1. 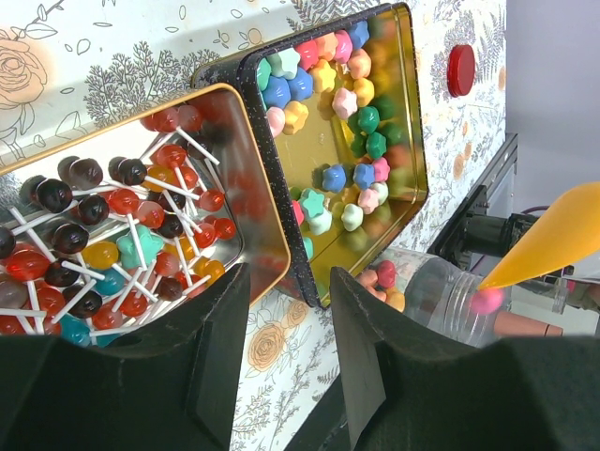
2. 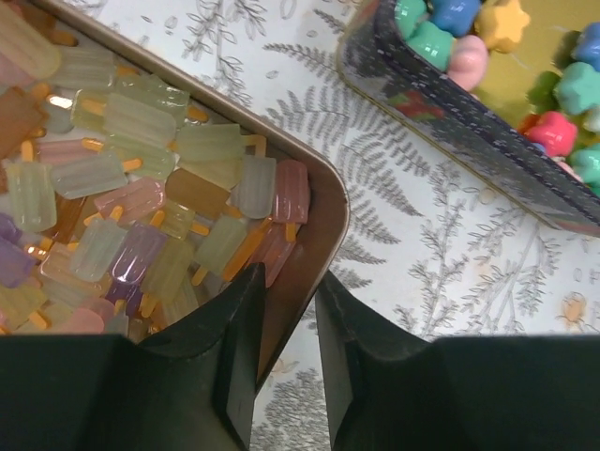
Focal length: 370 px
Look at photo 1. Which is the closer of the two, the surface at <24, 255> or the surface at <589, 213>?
I'd say the surface at <24, 255>.

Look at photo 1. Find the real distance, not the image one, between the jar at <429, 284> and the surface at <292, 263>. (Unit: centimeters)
I get 11.3 cm.

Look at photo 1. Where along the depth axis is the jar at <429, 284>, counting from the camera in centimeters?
It's about 27.7 cm away.

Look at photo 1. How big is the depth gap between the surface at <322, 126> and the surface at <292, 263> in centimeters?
The surface at <322, 126> is farther by 6.1 cm.

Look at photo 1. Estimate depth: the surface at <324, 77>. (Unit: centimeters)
Somewhere near 26.6 cm.

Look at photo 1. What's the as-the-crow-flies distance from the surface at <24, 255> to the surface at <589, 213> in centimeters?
About 30.4 cm.

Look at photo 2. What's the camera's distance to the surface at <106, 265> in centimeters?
About 14.2 cm.

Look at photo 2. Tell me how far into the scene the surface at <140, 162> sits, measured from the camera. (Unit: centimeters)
It's 14.1 cm away.

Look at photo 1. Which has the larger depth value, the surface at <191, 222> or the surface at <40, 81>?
The surface at <191, 222>, by depth.

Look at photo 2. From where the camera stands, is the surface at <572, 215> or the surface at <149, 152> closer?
Closer: the surface at <149, 152>

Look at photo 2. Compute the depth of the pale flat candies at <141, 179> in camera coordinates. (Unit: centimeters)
It's roughly 14.2 cm from the lens.

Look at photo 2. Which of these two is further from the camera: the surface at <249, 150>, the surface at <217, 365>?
I think the surface at <249, 150>.

